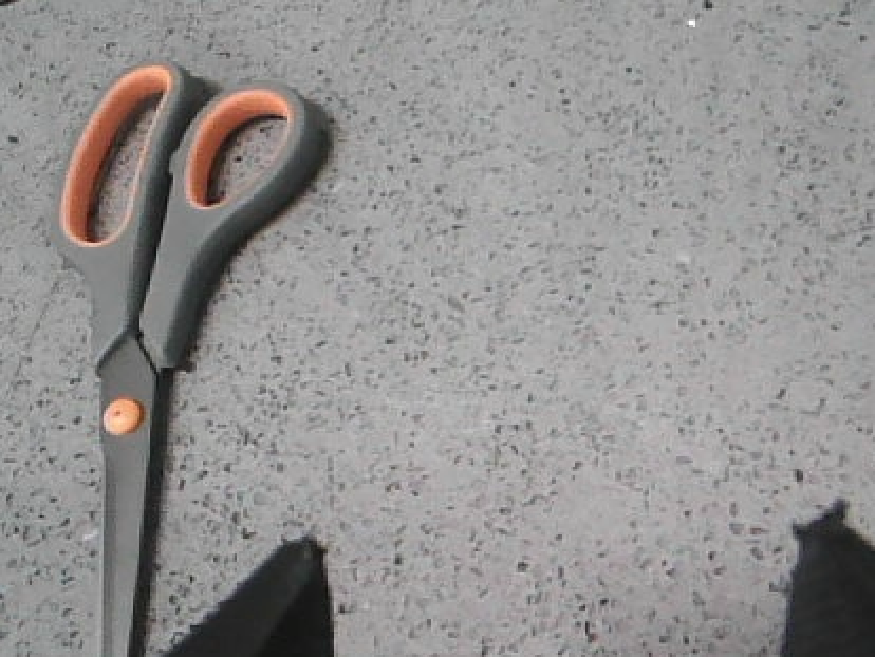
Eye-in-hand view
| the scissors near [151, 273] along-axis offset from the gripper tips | 18.4 centimetres. |
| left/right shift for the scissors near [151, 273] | 11.5 centimetres to the left. |
